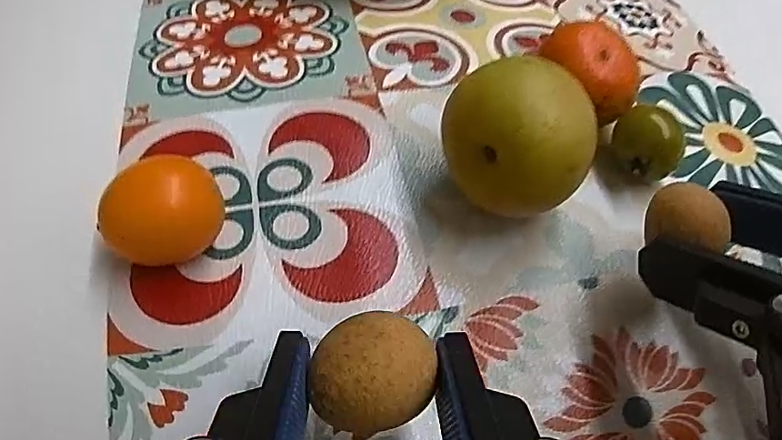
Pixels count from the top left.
A gripper starting at the camera moves straight at a fixed speed. Which of the small brown round fruit @ (372,383) or the small green tomato @ (647,137) takes less time to reach?
the small brown round fruit
From the camera's view, a person staring at the small green tomato @ (647,137) hears 'look at the small brown round fruit @ (372,383)'. Which way do they turn, right or left?
left
If someone named the wrong side of the large yellow-green fruit @ (520,137) for the small brown round fruit @ (372,383) from the camera's view, which side would a correction say: right or left?
left
Tallying items from right to left across the image, does the large yellow-green fruit @ (520,137) get tallied before the small green tomato @ (647,137)?
no
If the small brown round fruit @ (372,383) were perfectly sharp in this shot, would any blur on the small green tomato @ (647,137) come from it being behind the focus or in front of the focus?
behind the focus
